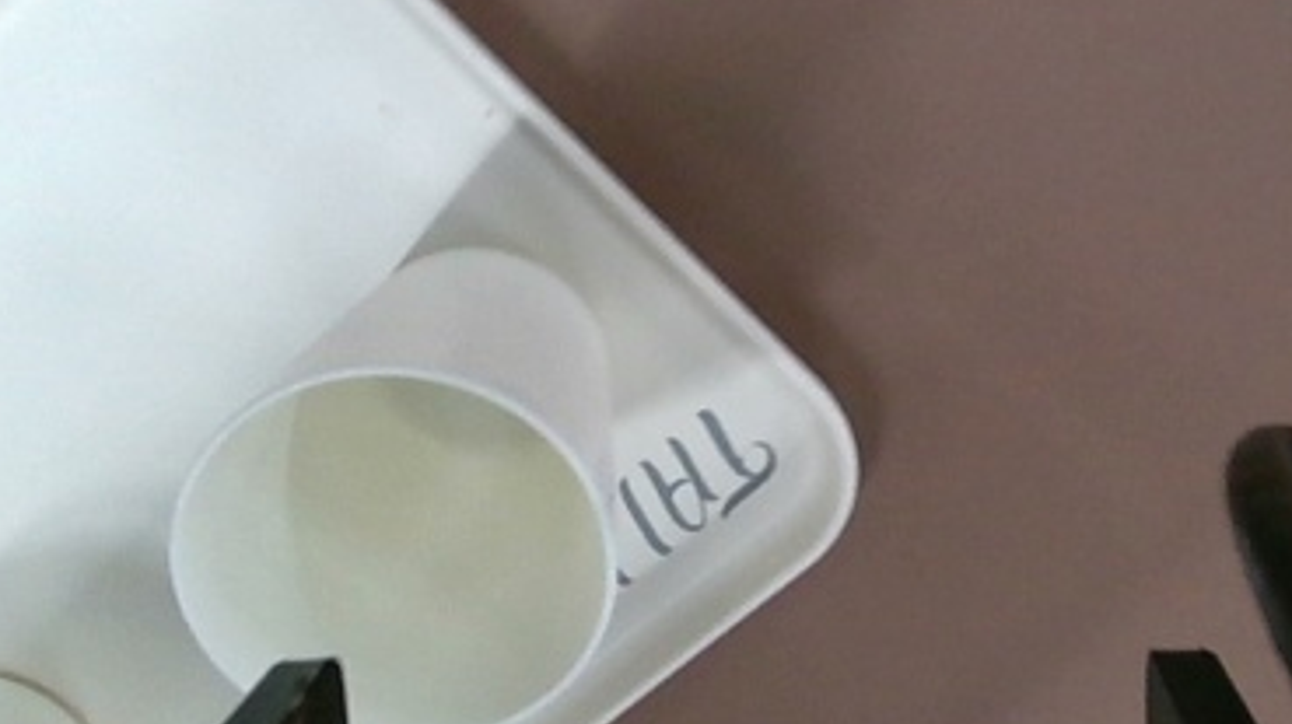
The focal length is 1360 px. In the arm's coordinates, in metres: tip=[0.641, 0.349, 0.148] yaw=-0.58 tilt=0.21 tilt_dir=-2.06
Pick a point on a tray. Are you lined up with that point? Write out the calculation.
Tray: at (96, 103)
Where the gripper would land: (766, 230)
Offset right in the picture ≈ -0.141 m
Offset up in the picture ≈ 0.035 m
Picture right, in the arm's axes = (cos(yaw), sin(yaw)) = (cos(-0.58), sin(-0.58)) = (0.836, -0.548)
Picture up, in the arm's axes = (-sin(yaw), cos(yaw)) = (0.548, 0.836)
Move = offset right * picture right + offset up * picture up = -0.141 * (0.836, -0.548) + 0.035 * (0.548, 0.836) = (-0.099, 0.107) m
Target = tip + move = (0.641, 0.349) + (-0.099, 0.107) = (0.542, 0.456) m
Length of the move = sqrt((-0.099)^2 + 0.107^2) = 0.146 m
Lined up (within 0.02 m)? 0.146 >= 0.02, so no
